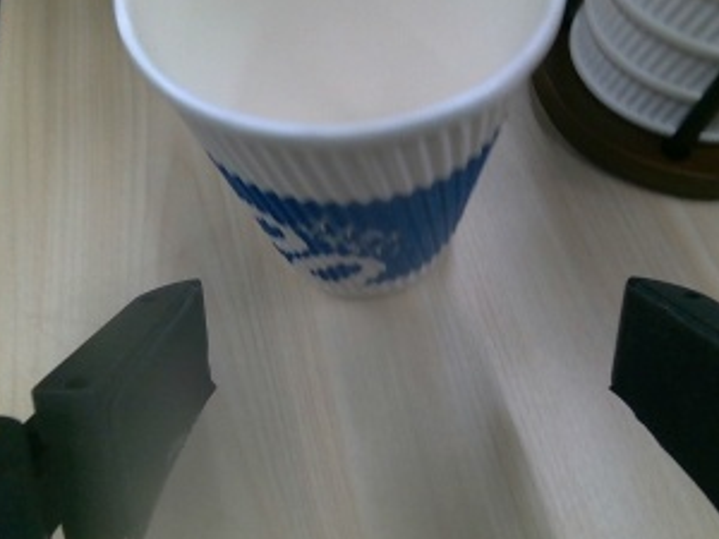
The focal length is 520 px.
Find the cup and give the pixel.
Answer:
(343, 120)

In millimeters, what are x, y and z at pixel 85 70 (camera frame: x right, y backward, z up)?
(-110, -208, 80)

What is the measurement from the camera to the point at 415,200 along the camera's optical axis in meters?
0.10

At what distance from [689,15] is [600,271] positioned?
0.234 feet

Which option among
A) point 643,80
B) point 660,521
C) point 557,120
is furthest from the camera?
point 557,120

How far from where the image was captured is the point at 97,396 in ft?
0.20

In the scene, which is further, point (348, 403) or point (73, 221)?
point (73, 221)

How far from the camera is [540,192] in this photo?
0.17m

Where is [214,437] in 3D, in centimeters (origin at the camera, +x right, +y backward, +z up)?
(-4.0, -14.5, -4.7)

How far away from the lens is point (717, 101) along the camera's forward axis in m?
0.14

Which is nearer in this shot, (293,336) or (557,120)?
(293,336)

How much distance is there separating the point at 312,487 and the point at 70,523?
8.0 cm

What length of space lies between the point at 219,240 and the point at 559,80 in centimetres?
12.7

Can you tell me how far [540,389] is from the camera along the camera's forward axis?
0.14m

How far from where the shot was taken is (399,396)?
0.15 meters

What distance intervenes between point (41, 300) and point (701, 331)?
0.18 meters

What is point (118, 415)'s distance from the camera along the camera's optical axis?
0.212 feet

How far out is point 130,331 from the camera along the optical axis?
0.249 ft
